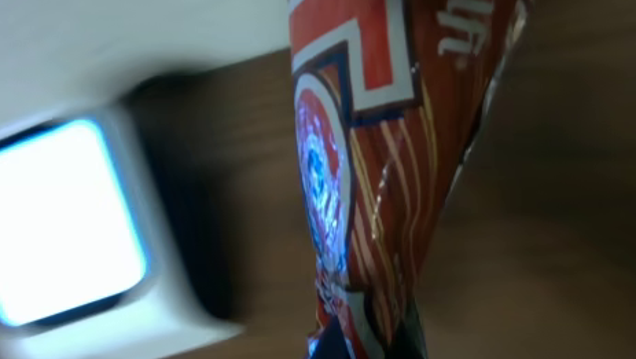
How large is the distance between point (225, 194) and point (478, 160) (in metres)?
0.14

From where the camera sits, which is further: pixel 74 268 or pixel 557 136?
pixel 557 136

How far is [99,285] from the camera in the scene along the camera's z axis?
19.6cm

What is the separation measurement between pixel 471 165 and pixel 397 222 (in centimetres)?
18.0

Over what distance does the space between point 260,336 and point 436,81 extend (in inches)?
8.19

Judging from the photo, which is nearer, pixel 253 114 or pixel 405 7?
pixel 405 7

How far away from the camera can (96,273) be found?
0.645 feet

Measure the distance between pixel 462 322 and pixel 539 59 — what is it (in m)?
0.14

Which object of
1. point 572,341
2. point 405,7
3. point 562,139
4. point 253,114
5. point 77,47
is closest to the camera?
point 405,7

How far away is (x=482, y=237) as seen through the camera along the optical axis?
8.60 inches

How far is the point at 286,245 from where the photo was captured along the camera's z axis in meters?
0.25

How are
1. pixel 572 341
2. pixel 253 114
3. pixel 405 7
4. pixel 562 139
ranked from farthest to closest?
pixel 253 114 > pixel 562 139 > pixel 572 341 > pixel 405 7

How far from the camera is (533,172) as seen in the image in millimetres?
219

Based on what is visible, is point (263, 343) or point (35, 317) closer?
point (35, 317)

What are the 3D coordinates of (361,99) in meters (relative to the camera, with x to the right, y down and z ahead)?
(0.007, -0.012, 0.066)

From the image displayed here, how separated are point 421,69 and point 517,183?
181 mm

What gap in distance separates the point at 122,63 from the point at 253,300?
0.493 ft

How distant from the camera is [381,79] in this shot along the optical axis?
0.07 m

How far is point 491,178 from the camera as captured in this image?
0.22 m

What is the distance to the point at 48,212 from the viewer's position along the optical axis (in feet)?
0.66

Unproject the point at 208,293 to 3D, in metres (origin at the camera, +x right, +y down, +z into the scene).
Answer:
(-0.061, 0.064, 0.254)

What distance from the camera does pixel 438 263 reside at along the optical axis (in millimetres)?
222

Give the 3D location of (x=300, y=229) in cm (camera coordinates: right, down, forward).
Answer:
(-0.9, 2.7, 24.7)
